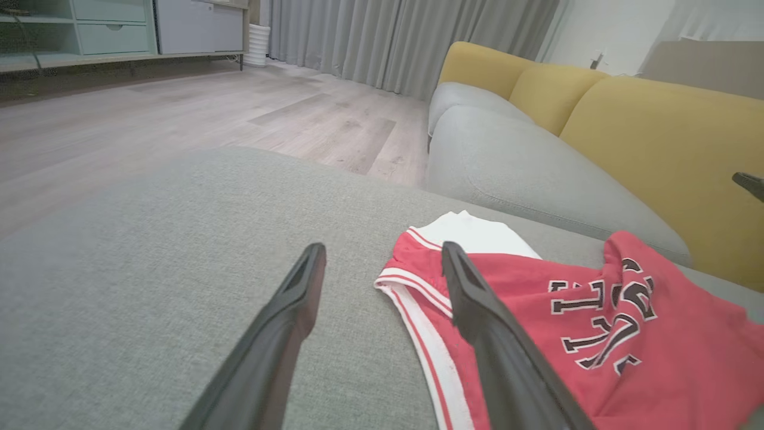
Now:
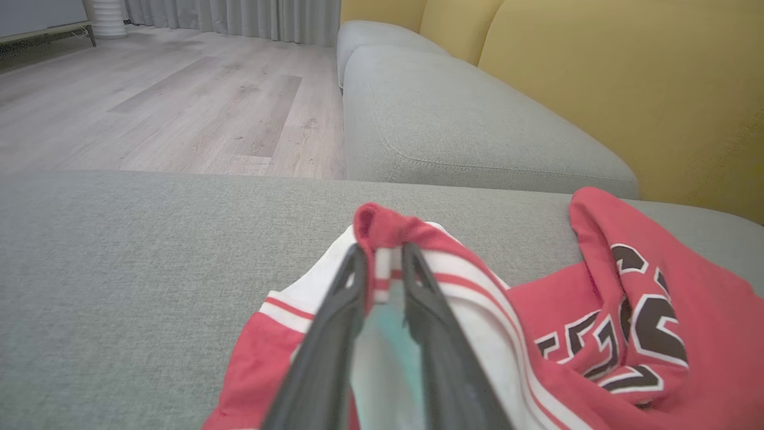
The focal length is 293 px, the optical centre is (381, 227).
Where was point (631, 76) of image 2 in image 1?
[699, 166]
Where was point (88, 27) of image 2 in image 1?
[240, 55]
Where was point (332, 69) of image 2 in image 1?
[422, 119]
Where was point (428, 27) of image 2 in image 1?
[518, 97]
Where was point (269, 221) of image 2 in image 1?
[400, 201]
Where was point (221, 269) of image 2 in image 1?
[378, 214]
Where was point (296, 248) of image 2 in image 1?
[417, 216]
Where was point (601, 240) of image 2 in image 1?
[619, 261]
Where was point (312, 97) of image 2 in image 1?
[402, 139]
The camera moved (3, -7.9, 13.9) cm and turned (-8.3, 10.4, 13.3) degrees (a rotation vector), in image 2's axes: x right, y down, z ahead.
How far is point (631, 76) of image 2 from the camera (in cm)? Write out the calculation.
In image 1: (699, 166)
Lens distortion: too large to triangulate
Depth ≈ 63.3 cm
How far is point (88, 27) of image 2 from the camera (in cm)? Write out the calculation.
In image 1: (240, 55)
Lens distortion: too large to triangulate
Depth ≈ 186.7 cm
